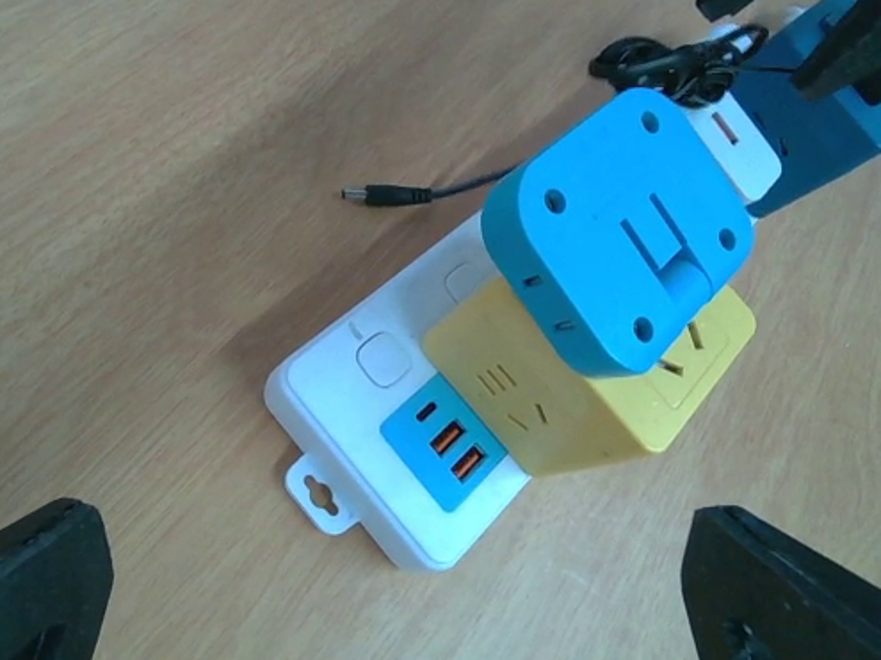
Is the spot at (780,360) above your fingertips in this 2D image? yes
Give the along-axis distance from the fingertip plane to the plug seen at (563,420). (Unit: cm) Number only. 8.3
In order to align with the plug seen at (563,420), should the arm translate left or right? right
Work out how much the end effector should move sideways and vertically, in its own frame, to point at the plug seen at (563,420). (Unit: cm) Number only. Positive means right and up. [4.4, -3.9]
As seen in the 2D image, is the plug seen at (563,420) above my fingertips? yes
